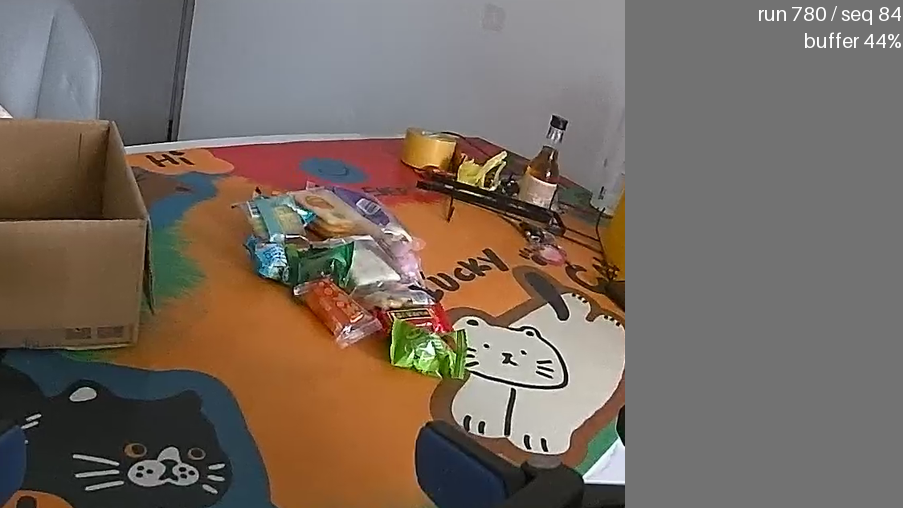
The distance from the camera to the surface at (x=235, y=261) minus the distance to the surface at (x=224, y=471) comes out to 21.6 cm.
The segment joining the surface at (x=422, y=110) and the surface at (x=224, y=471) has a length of 123.2 cm.
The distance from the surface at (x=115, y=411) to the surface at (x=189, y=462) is 6.0 cm.
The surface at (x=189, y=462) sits 32.3 cm from the camera.
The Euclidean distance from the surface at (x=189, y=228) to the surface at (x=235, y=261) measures 7.2 cm.
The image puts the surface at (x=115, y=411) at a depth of 34.4 cm.
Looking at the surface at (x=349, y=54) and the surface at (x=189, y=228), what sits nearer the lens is the surface at (x=189, y=228).
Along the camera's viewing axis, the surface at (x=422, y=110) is 141.6 cm out.
